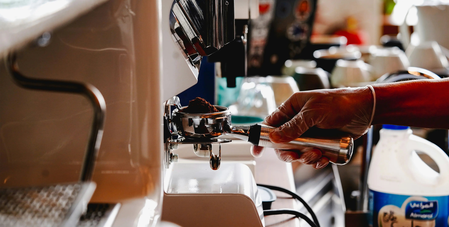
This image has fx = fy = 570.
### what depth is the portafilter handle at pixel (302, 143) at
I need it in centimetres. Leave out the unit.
66.7

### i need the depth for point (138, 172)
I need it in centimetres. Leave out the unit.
54.3

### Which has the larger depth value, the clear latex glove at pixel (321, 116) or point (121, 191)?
clear latex glove at pixel (321, 116)

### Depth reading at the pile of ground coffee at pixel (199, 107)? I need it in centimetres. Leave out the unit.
63.1

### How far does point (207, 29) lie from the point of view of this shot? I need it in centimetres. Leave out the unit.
66.0

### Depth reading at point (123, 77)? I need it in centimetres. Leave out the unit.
53.2

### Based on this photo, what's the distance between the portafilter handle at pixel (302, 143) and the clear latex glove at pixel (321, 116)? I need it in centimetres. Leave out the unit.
5.8

